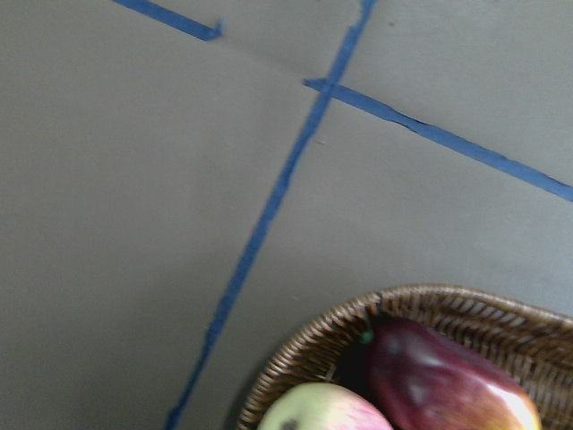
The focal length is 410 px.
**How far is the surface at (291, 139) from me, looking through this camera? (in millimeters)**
293 millimeters

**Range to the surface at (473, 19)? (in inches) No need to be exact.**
11 inches

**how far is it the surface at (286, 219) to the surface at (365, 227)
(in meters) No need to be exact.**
0.06 meters

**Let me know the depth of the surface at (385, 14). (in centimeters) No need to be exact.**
29 centimeters

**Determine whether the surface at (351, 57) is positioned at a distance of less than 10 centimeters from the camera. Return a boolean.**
false

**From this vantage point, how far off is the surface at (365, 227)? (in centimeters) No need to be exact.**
29 centimeters

